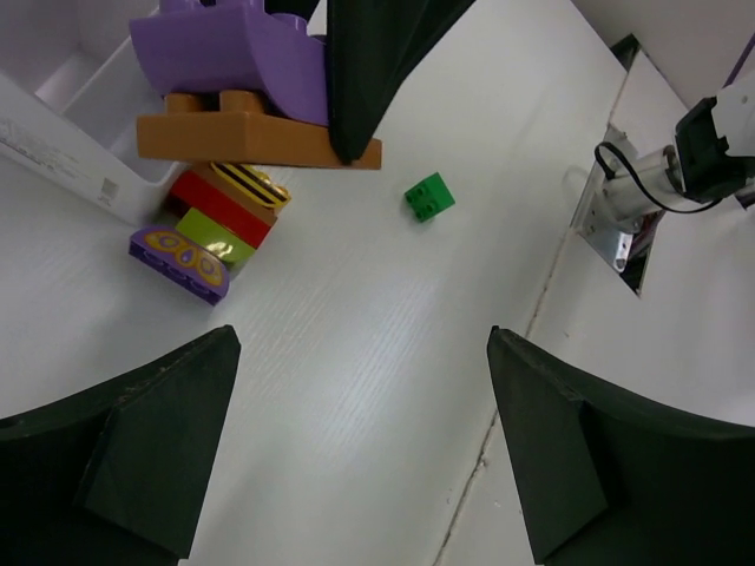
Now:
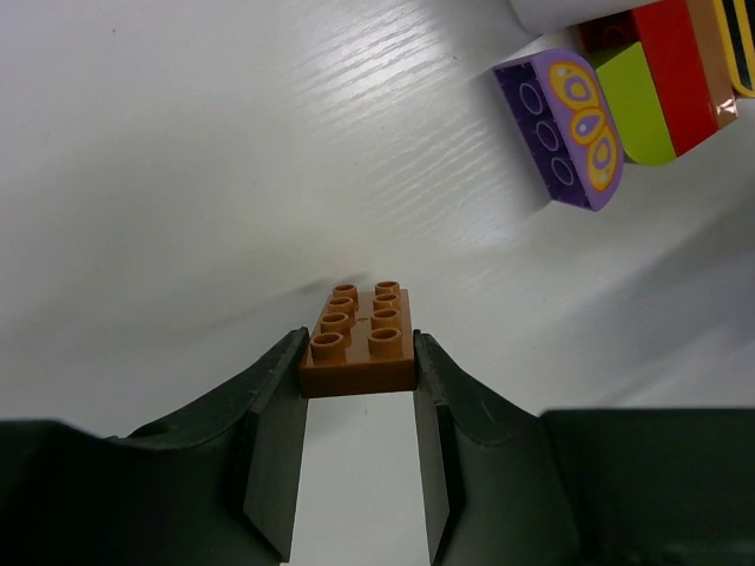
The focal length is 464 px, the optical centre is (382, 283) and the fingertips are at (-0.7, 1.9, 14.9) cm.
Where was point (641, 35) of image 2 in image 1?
[190, 203]
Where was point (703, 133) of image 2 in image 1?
[263, 232]
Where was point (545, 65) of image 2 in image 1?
[141, 238]
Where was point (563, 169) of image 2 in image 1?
[198, 285]
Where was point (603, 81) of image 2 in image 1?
[182, 232]
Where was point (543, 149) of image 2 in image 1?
[181, 280]
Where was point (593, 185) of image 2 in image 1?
[213, 284]
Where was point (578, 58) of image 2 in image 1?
[160, 226]
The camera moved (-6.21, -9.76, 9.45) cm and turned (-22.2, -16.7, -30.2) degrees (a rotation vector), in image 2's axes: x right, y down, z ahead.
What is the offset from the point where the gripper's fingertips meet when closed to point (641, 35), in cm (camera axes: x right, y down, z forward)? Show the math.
Same point in image 1: (190, 203)
Lens distortion: small
Without the rotation = (190, 203) rotated by (22.2, 16.7, 30.2) degrees = (433, -54)
Parallax in x = 433 - 641 = -208 px
Pixels from centre = 433 - 382 = 51 px
Depth = (focal length * move right - pixels from centre * move ahead) / parallax = (464 * (-6.21) - 51 * 9.45) / (-208) = (-2881.44 - 481.95) / (-208) = -3363.39 / (-208) = 16.2 cm
Right of the camera ≈ 9.2 cm
Down from the camera ≈ -8.8 cm
Offset = (right, down, depth) - fingertips = (9.2, -8.8, 16.2) - (-0.7, 1.9, 14.9) = (9.9, -10.7, 1.3) cm
Between the fingers? no
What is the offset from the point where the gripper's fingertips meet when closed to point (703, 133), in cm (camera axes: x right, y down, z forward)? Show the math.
Same point in image 1: (263, 232)
Lens distortion: small
Without the rotation = (263, 232) rotated by (22.2, 16.7, 30.2) degrees = (487, 17)
Parallax in x = 487 - 703 = -216 px
Pixels from centre = 487 - 382 = 105 px
Depth = (focal length * move right - pixels from centre * move ahead) / parallax = (464 * (-6.21) - 105 * 9.45) / (-216) = (-2881.44 - 992.25) / (-216) = -3873.69 / (-216) = 17.9 cm
Right of the camera ≈ 12.6 cm
Down from the camera ≈ -5.9 cm
Offset = (right, down, depth) - fingertips = (12.6, -5.9, 17.9) - (-0.7, 1.9, 14.9) = (13.3, -7.8, 3.0) cm
Between the fingers? no
